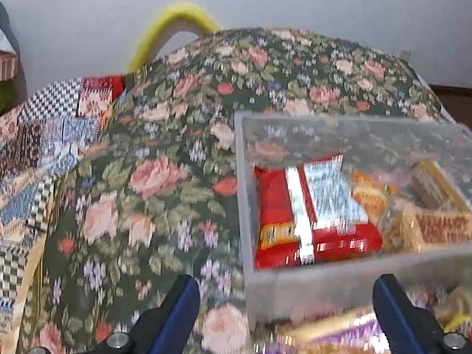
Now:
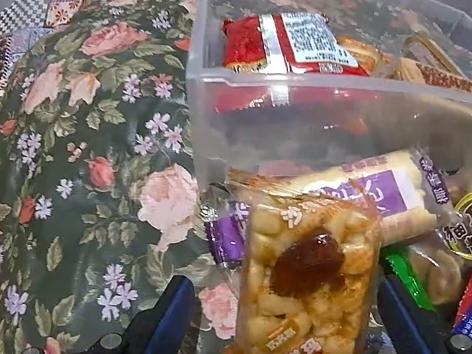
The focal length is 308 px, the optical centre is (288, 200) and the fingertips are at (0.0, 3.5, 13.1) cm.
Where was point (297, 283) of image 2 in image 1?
out of view
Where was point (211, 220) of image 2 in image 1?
[261, 352]
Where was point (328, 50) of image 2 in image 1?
[343, 210]
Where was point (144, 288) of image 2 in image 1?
out of view
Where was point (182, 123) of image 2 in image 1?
[231, 270]
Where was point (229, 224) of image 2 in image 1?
out of view
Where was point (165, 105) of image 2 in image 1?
[214, 255]
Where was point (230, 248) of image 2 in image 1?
out of view
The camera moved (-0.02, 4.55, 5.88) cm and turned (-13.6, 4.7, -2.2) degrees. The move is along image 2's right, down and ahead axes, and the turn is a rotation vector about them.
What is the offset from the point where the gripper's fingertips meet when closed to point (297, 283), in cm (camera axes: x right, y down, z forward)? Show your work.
In image 1: out of view, so can't triangulate
Estimated depth ≈ 10.2 cm
Right of the camera = (x - centre x) × depth / focal length = (297 - 288) × 10.2 / 308 = 0.3 cm
Down from the camera = (y - centre y) × depth / focal length = (283 - 200) × 10.2 / 308 = 2.7 cm
Offset = (right, down, depth) - fingertips = (0.3, 2.7, 10.2) - (0.0, 3.5, 13.1) = (0.3, -0.8, -2.9) cm
Would closing now pinch that exact spot? maybe
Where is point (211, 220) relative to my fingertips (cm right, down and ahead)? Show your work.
In image 1: (261, 352)
Lens distortion: too large to triangulate
Estimated depth ≈ 15.2 cm
Right of the camera = (x - centre x) × depth / focal length = (211 - 288) × 15.2 / 308 = -3.8 cm
Down from the camera = (y - centre y) × depth / focal length = (220 - 200) × 15.2 / 308 = 1.0 cm
Offset = (right, down, depth) - fingertips = (-3.8, 1.0, 15.2) - (0.0, 3.5, 13.1) = (-3.8, -2.5, 2.1) cm
Would closing now pinch that exact spot? no
